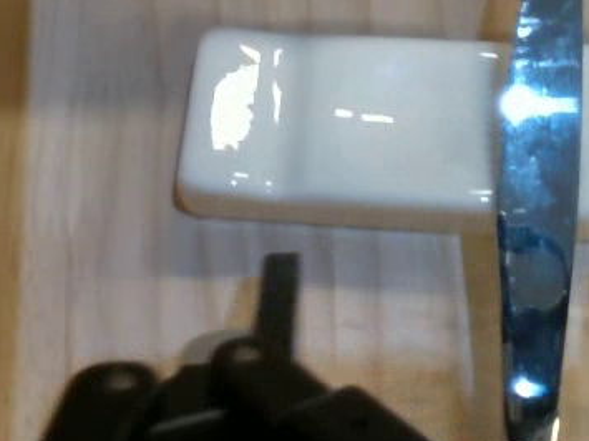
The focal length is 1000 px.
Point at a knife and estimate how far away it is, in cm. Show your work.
Position in the image: (540, 201)
Opposite edges: (499, 154), (579, 157)
Size in the image = √((579 - 499)² + (157 - 154)²) = 80 px
Real size ≈ 1.7 cm
Depth = focal length × real size / size in the image = 1000 × 1.7 / 80 = 21.2 cm
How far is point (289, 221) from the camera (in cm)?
23.9
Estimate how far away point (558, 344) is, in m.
0.221
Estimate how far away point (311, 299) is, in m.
0.239
